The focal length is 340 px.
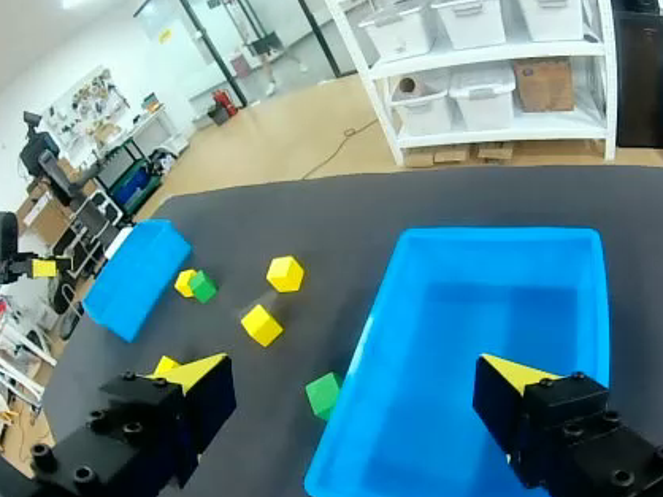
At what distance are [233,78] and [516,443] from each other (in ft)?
14.88

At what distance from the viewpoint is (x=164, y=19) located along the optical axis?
3438mm

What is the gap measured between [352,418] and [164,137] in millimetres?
5111

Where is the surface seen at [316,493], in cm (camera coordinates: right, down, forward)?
(-1.4, 15.1, 16.8)

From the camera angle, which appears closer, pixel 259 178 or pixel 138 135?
pixel 259 178

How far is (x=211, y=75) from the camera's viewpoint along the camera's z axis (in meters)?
3.97

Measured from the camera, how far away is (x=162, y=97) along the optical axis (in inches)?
169.25

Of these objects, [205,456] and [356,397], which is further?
[205,456]

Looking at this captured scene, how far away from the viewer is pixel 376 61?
4.640 feet

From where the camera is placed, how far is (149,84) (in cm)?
408.6

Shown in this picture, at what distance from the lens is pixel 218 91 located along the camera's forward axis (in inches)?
156.53

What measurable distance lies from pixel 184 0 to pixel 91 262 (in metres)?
3.40

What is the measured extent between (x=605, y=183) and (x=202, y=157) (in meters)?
3.78

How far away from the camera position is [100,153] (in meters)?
3.58

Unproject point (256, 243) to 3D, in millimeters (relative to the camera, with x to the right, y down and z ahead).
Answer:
(-118, -7, 517)

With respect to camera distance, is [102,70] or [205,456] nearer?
[205,456]

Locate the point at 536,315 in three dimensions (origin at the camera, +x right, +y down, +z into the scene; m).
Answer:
(0.174, 0.059, 0.245)

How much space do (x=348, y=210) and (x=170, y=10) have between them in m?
4.78

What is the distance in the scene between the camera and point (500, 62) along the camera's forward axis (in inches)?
50.51

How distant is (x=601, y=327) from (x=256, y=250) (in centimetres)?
45.4

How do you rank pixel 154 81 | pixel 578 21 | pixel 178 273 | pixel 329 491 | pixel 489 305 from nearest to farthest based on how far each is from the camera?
pixel 329 491 < pixel 489 305 < pixel 178 273 < pixel 578 21 < pixel 154 81

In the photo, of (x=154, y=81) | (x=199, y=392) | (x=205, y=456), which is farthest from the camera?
(x=154, y=81)

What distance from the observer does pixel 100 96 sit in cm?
347.4
